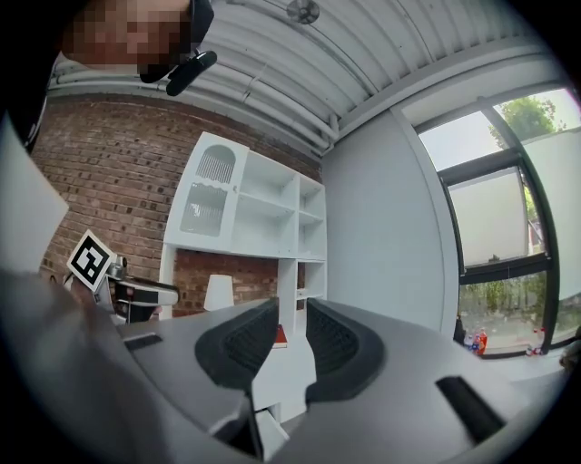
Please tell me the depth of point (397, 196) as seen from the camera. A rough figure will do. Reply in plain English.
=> It's roughly 91 cm from the lens.
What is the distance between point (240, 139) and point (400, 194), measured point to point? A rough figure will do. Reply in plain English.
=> Just about 149 cm.
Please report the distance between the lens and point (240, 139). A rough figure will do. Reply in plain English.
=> It's about 111 cm away.
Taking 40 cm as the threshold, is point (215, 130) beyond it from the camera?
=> yes
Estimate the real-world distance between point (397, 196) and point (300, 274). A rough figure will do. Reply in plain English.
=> Close to 104 cm.
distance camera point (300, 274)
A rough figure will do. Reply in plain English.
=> 119 cm, roughly.
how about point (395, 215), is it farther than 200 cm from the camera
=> no
